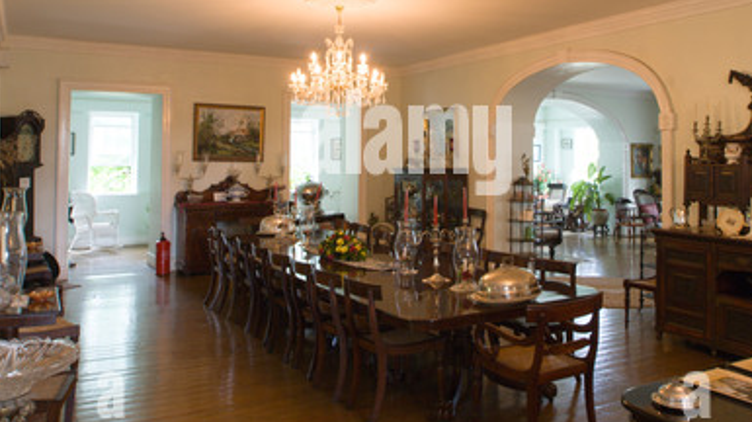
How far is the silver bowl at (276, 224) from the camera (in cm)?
642.2
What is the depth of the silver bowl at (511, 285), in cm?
364.5
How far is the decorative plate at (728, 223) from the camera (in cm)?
494.5
